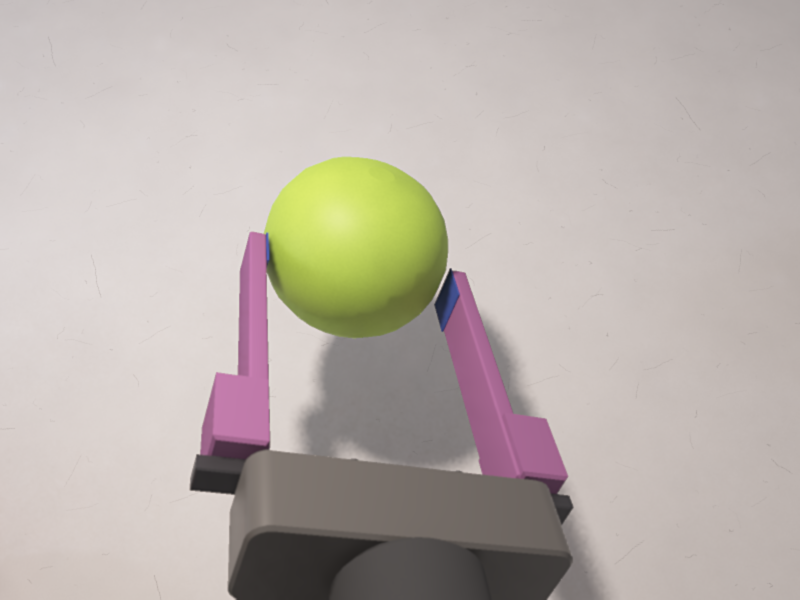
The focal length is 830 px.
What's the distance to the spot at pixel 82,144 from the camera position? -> 54.7 centimetres
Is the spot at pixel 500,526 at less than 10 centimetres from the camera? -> No
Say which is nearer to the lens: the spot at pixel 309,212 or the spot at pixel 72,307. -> The spot at pixel 309,212
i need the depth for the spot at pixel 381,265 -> 32.8 centimetres
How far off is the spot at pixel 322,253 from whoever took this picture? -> 32.7 centimetres
